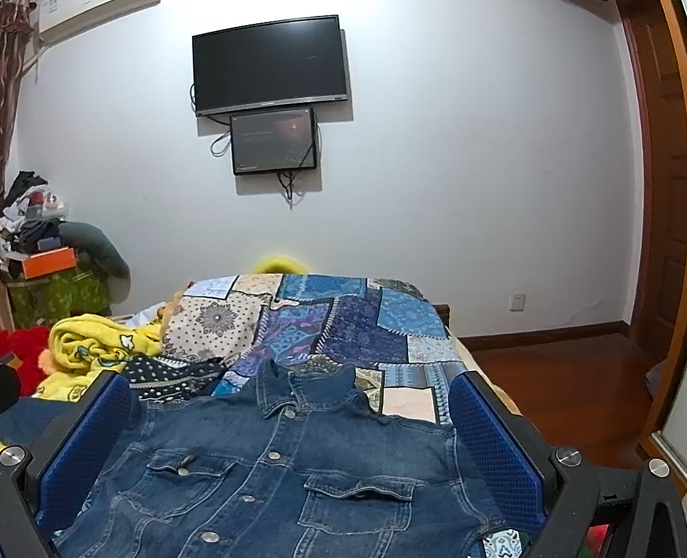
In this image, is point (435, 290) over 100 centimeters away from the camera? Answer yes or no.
Yes.
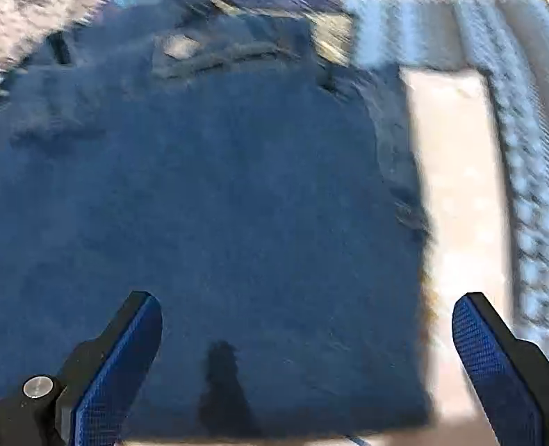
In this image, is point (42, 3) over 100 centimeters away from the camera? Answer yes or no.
No.
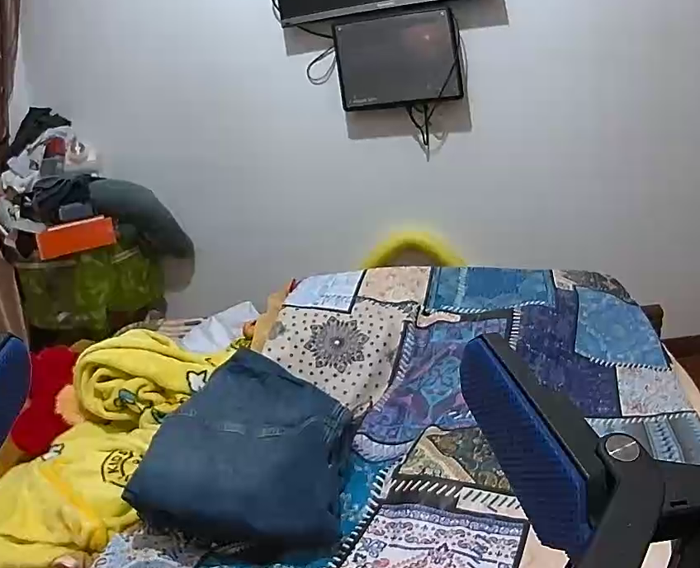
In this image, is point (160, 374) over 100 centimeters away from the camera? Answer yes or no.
No.
